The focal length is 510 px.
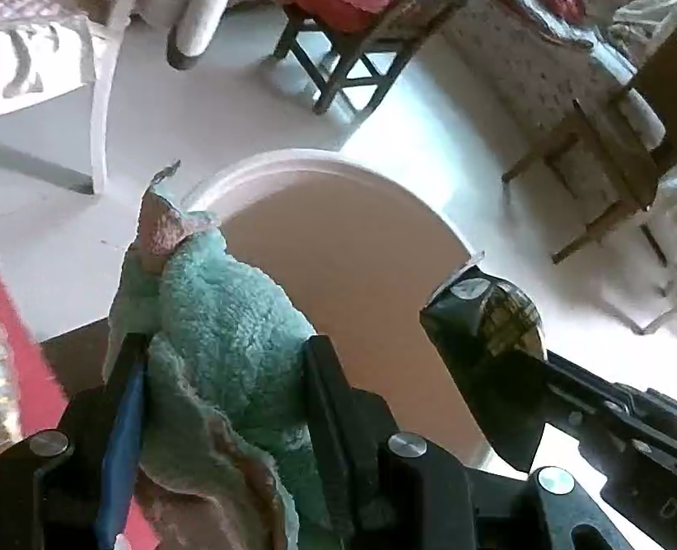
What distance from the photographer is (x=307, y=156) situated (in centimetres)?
34.7

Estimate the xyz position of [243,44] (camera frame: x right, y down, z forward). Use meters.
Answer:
(-0.270, -0.703, 1.418)

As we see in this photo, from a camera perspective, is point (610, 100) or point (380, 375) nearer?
point (380, 375)

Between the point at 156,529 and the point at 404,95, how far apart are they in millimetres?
1602

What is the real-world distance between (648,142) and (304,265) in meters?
1.739

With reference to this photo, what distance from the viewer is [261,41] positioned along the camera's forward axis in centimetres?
145.9

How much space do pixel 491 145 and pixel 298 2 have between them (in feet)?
3.126

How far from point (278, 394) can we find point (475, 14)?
217.1 cm

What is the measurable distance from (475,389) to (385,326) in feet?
0.931

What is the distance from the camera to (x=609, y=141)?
4.746 feet

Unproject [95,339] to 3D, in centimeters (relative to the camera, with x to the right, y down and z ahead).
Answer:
(-23.4, 6.7, 45.4)

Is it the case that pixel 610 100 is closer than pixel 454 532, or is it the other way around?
pixel 454 532

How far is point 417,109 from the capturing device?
5.592 feet

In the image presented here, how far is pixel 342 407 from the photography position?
96 mm

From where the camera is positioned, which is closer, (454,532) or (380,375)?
(454,532)

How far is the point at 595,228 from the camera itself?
65.73 inches

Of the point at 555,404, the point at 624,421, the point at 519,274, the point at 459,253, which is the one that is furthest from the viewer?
the point at 519,274

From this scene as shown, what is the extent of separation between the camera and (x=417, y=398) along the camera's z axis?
0.438m

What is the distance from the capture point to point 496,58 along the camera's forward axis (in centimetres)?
192.7

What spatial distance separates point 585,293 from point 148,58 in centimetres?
165.5

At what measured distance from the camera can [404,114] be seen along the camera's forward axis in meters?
1.654

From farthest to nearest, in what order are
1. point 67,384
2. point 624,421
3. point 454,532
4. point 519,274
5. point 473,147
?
1. point 473,147
2. point 519,274
3. point 67,384
4. point 624,421
5. point 454,532

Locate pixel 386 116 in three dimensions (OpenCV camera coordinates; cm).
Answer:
(16.9, -50.7, 159.9)
